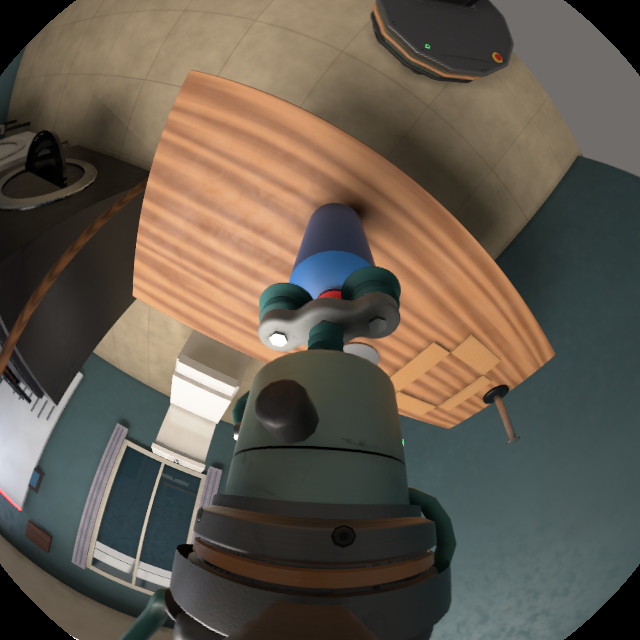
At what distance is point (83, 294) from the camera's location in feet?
2.383

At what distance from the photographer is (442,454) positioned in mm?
946

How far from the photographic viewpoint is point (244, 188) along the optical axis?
0.285 metres

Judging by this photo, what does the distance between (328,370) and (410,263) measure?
32.7 cm

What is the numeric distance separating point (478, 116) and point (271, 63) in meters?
0.971

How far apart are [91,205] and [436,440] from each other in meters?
1.842

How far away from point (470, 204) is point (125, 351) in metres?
3.060

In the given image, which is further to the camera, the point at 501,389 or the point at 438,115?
the point at 438,115

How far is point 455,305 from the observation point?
386mm

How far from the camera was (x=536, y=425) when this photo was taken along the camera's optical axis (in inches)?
23.87

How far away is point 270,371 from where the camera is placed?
0.069 metres

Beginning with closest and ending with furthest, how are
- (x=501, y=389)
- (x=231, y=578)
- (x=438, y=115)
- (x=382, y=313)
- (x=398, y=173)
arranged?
(x=231, y=578), (x=382, y=313), (x=398, y=173), (x=501, y=389), (x=438, y=115)

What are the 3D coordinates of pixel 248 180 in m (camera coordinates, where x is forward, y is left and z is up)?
(0.277, 0.095, 0.186)

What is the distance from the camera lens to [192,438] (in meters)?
1.431

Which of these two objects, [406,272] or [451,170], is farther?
[451,170]

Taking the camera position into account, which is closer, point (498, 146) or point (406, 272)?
point (406, 272)

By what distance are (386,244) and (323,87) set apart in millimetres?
960

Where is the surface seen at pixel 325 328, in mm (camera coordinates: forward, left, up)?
(106, -2, -4)

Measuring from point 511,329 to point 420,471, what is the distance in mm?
959

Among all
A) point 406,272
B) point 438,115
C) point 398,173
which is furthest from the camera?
point 438,115

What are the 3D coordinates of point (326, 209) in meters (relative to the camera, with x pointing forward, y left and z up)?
(0.269, -0.008, 0.132)

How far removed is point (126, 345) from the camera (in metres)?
1.852

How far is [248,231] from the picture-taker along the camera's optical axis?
32.5 centimetres
